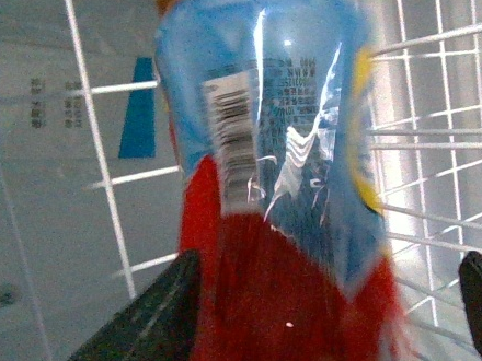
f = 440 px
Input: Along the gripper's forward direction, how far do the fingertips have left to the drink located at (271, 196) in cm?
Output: 0.6 cm
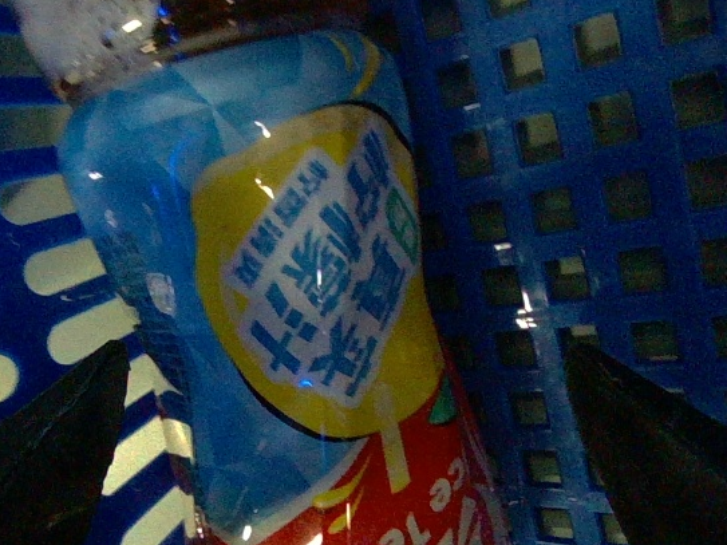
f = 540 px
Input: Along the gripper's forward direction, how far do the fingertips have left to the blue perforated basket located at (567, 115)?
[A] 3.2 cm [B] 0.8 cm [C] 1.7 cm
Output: A
